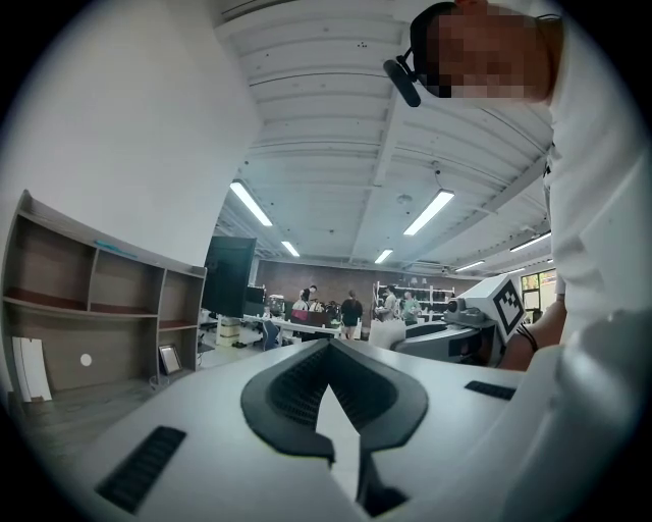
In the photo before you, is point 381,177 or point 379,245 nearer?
point 381,177

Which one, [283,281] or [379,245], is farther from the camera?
[283,281]

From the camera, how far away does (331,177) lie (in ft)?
6.803

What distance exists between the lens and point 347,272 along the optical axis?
4.949m

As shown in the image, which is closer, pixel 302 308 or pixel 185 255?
pixel 185 255

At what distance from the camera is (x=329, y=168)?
190.5 cm

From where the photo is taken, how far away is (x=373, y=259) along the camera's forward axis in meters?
4.609

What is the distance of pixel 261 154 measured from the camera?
1.698 meters

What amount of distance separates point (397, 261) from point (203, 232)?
504.0 cm

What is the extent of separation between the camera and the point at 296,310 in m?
2.625

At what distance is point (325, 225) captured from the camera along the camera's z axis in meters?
3.536

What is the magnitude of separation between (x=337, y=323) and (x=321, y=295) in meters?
2.292

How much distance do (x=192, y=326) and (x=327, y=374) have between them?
95.3 cm

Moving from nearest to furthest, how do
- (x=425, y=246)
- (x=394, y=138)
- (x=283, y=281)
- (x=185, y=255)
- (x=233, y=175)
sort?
(x=185, y=255) → (x=233, y=175) → (x=394, y=138) → (x=425, y=246) → (x=283, y=281)

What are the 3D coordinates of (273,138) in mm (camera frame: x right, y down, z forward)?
(-605, -1468, 1464)

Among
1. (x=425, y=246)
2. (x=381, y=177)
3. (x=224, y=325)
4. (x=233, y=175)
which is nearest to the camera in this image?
(x=233, y=175)

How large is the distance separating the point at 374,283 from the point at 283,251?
3.103 m

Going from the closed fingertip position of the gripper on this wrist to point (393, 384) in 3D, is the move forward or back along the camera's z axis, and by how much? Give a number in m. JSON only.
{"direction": "back", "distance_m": 0.061}

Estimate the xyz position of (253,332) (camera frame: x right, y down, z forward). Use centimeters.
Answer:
(-206.1, 203.8, 394.3)

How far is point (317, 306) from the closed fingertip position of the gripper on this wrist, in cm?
271.4

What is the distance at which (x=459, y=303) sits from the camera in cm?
17.6

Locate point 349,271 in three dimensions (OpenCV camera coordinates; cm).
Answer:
(82.5, 31.2, 495.8)

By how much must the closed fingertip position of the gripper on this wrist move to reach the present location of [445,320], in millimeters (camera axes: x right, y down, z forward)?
(184, 39, 87)

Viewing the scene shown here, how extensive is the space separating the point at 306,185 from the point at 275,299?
217.4 centimetres

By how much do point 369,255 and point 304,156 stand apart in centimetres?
349.4

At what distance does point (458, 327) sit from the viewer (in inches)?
6.22

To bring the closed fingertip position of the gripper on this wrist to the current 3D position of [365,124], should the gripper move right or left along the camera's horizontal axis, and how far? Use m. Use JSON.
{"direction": "right", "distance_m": 0.409}
